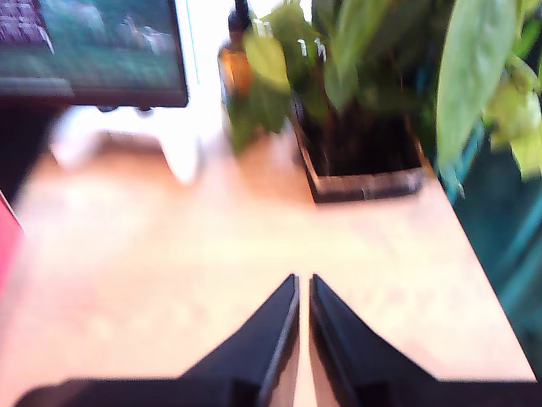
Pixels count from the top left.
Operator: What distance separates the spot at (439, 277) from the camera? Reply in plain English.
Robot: The spot at (439, 277) is at a depth of 42.9 cm.
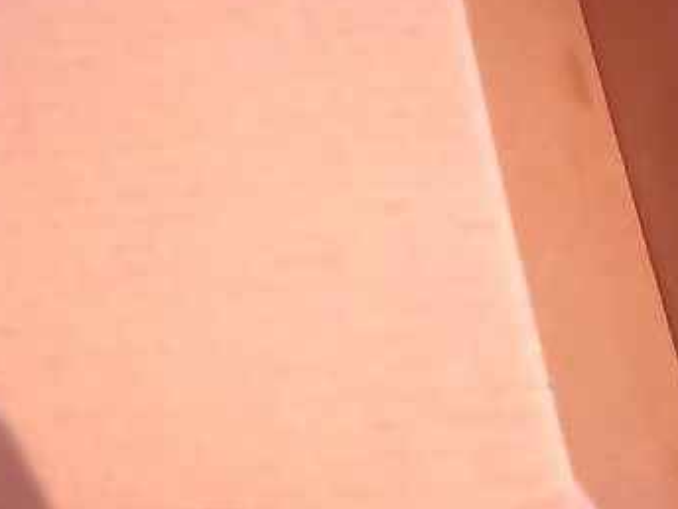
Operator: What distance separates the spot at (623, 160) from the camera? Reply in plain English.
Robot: The spot at (623, 160) is at a depth of 39.3 cm.
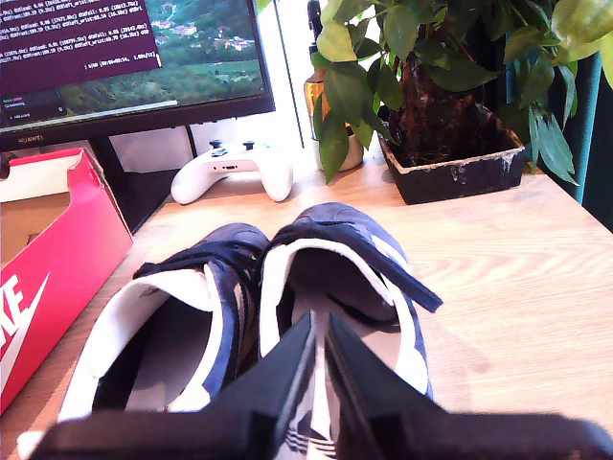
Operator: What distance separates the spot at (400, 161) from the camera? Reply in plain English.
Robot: The spot at (400, 161) is at a depth of 48.5 cm.
